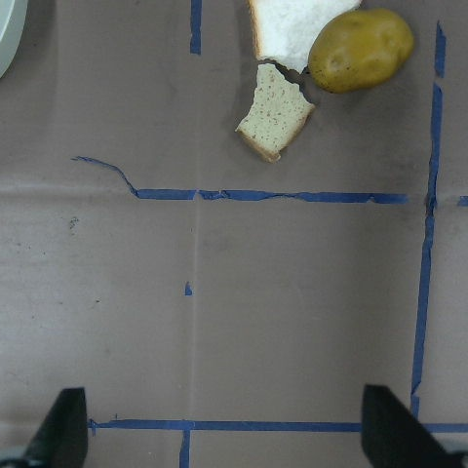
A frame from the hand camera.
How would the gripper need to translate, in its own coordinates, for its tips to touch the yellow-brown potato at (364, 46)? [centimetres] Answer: right: 13.6 / up: 19.1 / forward: 24.7
